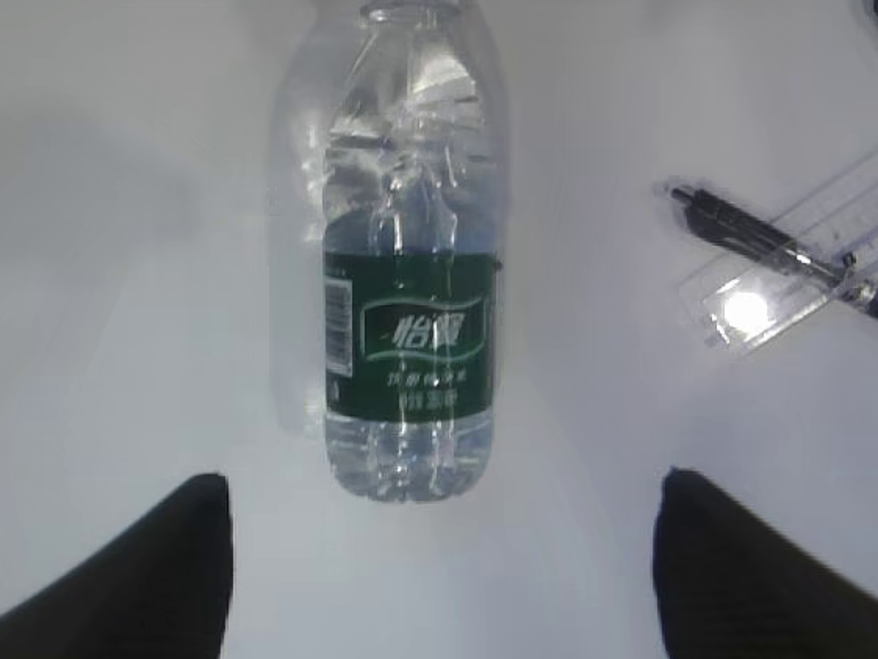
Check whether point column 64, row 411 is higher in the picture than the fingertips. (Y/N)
Y.
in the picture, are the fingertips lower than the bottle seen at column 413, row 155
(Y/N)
Y.
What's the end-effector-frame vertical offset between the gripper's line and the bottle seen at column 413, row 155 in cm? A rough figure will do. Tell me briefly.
Nudge it 3 cm up.
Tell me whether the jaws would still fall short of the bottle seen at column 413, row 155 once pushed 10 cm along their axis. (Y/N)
Y
